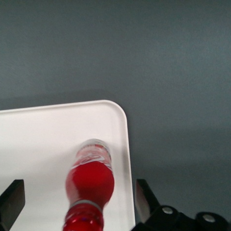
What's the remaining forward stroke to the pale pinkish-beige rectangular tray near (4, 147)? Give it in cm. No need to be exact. 17
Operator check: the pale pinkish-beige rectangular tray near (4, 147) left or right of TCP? left
